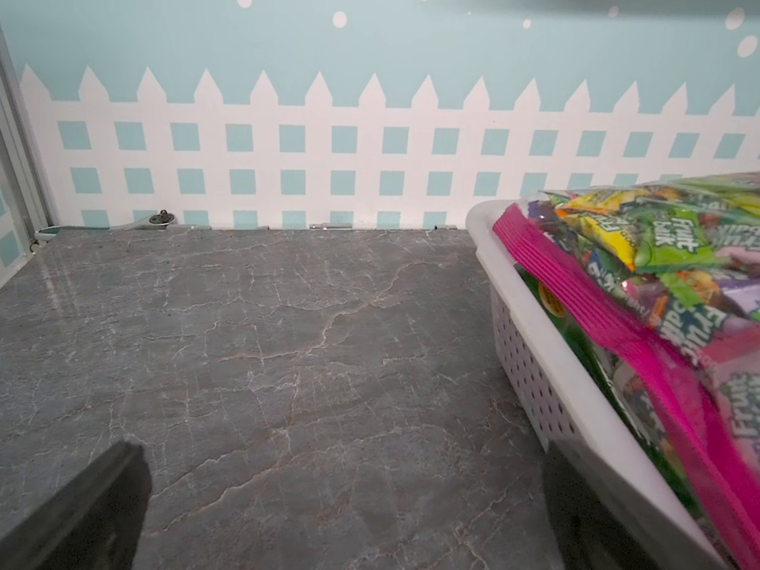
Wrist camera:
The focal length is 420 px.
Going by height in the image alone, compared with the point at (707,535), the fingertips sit higher.
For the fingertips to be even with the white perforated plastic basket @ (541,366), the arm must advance 0.07 meters.
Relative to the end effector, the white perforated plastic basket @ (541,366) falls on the right.
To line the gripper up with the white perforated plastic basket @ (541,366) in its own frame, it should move 0.09 meters to the right and 0.04 meters down.
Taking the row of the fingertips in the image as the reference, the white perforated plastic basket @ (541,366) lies above it.
